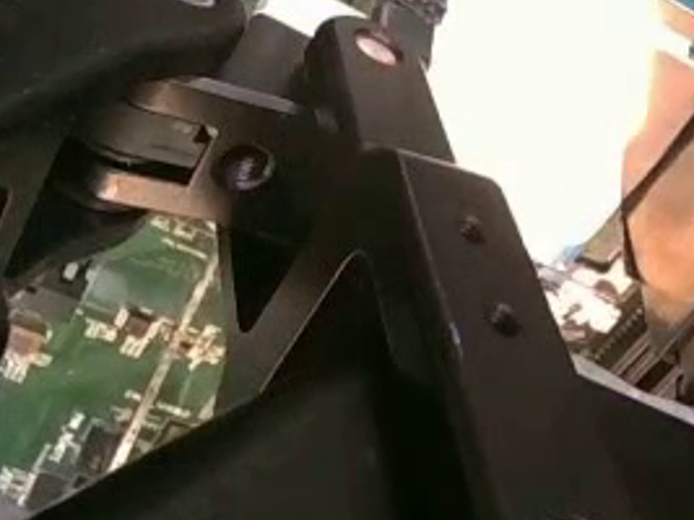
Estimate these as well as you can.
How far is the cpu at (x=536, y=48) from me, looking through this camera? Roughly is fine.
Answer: approximately 6 inches
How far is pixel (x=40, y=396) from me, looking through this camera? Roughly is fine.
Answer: approximately 8 inches
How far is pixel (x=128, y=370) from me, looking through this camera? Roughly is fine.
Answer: approximately 8 inches
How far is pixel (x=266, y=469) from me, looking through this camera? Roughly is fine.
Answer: approximately 3 inches
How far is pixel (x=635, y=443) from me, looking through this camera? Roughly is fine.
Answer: approximately 3 inches
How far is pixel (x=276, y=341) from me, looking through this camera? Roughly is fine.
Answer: approximately 4 inches
